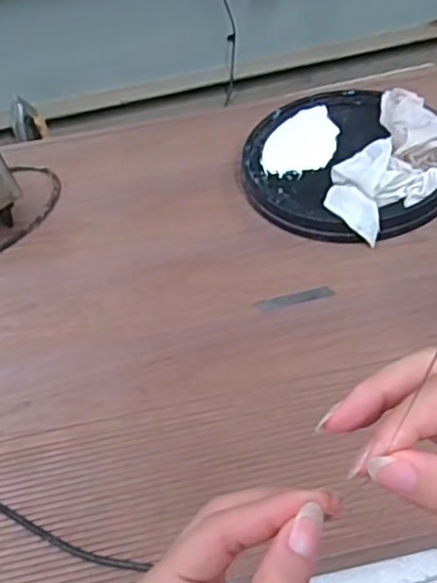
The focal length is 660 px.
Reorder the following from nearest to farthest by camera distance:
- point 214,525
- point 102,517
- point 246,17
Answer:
point 214,525 → point 102,517 → point 246,17

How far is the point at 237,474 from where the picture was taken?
2.277ft

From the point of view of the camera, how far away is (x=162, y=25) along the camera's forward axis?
8.257 feet

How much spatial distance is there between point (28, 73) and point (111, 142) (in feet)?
5.243

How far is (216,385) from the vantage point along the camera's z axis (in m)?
0.782

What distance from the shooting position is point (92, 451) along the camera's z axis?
0.742 meters

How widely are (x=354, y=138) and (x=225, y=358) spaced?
43.0cm

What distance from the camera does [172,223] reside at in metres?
0.976

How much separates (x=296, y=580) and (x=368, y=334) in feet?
1.914

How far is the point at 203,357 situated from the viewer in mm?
813

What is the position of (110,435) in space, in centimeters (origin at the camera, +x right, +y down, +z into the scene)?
(-12.0, 16.3, 75.3)

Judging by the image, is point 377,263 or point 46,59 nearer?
point 377,263

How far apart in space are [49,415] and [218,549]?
0.577 m

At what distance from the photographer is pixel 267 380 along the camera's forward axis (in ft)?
2.540

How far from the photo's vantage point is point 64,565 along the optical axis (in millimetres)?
654

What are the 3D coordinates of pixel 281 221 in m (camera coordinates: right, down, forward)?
(0.089, -0.096, 0.923)

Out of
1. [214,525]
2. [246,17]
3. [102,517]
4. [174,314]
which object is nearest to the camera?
[214,525]

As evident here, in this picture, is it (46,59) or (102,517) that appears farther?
(46,59)

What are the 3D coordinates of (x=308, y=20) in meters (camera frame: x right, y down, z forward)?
(0.357, -1.057, 2.636)

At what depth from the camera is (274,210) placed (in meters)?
0.936

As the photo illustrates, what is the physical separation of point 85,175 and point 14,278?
0.784 feet

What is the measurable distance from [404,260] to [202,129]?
458mm

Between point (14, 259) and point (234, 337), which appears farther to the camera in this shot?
point (14, 259)
